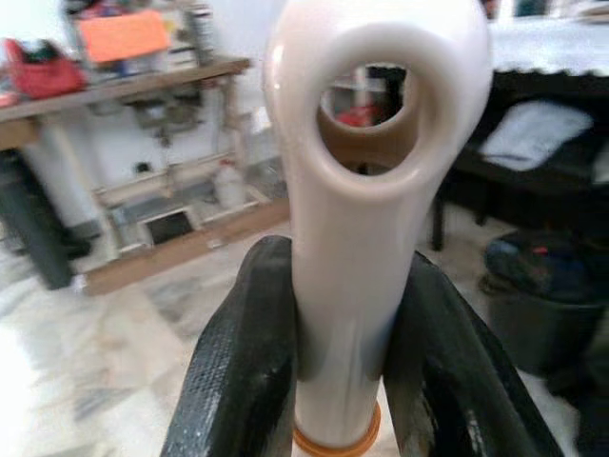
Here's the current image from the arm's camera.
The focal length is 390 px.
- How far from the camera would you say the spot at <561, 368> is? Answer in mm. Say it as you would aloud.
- Nine hundred fourteen millimetres.
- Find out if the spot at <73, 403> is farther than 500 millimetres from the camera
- Yes.
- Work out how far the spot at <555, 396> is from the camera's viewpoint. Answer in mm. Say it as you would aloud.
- Nine hundred nineteen millimetres.
